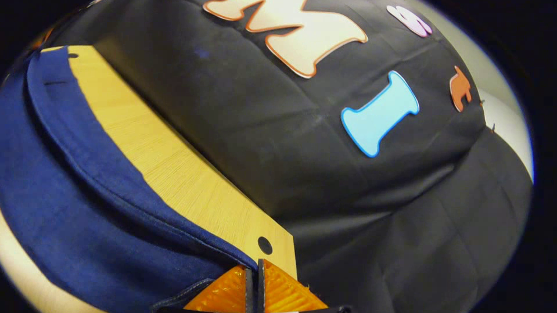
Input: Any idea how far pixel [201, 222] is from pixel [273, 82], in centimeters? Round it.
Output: Approx. 38 centimeters
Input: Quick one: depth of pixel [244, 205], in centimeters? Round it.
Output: Approx. 51 centimeters
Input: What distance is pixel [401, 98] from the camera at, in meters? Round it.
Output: Approx. 0.43 meters
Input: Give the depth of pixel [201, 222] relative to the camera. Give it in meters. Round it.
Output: Approx. 0.31 meters
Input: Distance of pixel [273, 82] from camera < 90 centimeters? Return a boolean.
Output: True
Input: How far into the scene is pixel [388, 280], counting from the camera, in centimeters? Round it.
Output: Approx. 47 centimeters
